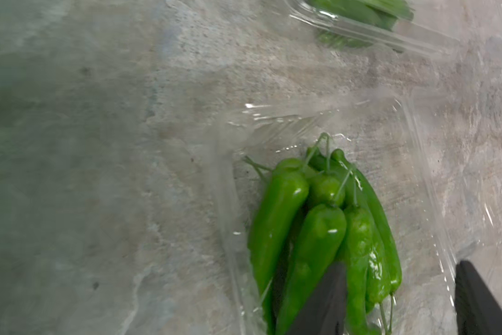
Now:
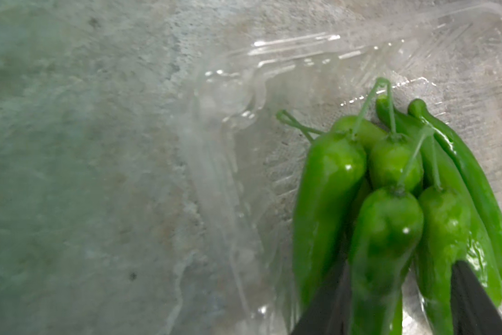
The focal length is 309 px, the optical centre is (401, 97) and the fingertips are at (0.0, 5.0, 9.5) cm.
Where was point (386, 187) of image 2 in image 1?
[324, 203]
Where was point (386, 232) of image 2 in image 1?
[325, 230]
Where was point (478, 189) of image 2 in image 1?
[377, 215]
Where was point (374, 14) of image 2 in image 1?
[308, 84]
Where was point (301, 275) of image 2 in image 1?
[255, 272]
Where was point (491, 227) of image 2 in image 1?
[385, 241]
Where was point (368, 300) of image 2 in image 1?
[305, 281]
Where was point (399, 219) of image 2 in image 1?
[334, 222]
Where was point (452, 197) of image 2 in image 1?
[363, 211]
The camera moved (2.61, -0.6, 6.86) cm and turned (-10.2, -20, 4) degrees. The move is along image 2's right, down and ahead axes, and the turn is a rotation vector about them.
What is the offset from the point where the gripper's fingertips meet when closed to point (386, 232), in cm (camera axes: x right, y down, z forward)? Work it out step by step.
Match in image 1: (325, 230)
Lens distortion: small
With the camera's turn undone = (325, 230) rotated by (10.2, 20, -4) degrees = (443, 168)
Parallax in y = 168 − 232 = -64 px
Pixels from centre = 168 − 97 = 71 px
Depth = (focal length × move down − pixels from centre × move ahead) / parallax = (309 × (-0.6) − 71 × 6.86) / (-64) = (-185.4 − 487.06) / (-64) = -672.46 / (-64) = 10.5 cm
Right of the camera ≈ -0.5 cm
Down from the camera ≈ 4.3 cm
From the fingertips = (right, down, depth) − fingertips = (-0.5, 4.3, 10.5) − (0.0, 5.0, 9.5) = (-0.5, -0.7, 1.0) cm
If I closed now, would that point be between the fingertips? maybe
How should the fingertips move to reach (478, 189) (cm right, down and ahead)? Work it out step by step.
Match in image 1: (377, 215)
Lens distortion: small, but non-square pixels can throw off triangulation
Depth ≈ 15.0 cm
Right of the camera ≈ 3.7 cm
Down from the camera ≈ 4.2 cm
From the fingertips = (right, down, depth) − fingertips = (3.7, 4.2, 15.0) − (0.0, 5.0, 9.5) = (3.7, -0.8, 5.5) cm
If I closed now, would that point be between the fingertips? no
